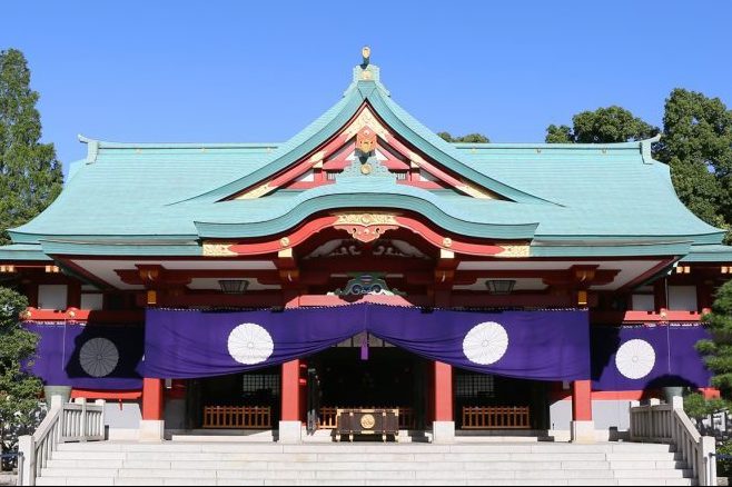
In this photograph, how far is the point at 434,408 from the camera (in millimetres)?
18500

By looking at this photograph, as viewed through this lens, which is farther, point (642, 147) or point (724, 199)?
point (724, 199)

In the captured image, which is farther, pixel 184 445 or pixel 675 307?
pixel 675 307

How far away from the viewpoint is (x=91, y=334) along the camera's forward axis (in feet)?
67.6

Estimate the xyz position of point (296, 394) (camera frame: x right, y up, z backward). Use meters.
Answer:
(-1.38, -2.99, -18.33)

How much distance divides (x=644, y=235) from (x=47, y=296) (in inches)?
515

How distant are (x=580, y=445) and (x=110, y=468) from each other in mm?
8301

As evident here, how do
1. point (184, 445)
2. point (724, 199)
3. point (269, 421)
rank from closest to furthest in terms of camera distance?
point (184, 445) < point (269, 421) < point (724, 199)

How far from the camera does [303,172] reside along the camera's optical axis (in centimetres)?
1986

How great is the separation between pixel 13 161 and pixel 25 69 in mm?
4687

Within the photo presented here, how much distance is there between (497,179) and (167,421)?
8.94 meters

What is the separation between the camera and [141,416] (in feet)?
65.2

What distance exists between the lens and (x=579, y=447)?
645 inches

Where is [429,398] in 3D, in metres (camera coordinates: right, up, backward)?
(1.34, -3.26, -19.45)

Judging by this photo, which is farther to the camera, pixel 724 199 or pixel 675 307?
pixel 724 199

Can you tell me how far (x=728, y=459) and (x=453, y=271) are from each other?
6.15 m

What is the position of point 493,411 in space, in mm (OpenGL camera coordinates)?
(2792, -3695, -20281)

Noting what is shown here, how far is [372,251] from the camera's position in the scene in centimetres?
1891

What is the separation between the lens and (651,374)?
66.9ft

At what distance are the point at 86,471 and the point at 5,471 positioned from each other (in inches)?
128

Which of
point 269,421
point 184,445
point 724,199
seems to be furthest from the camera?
point 724,199

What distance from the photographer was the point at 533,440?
1962cm

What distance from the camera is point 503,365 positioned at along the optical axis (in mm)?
18328
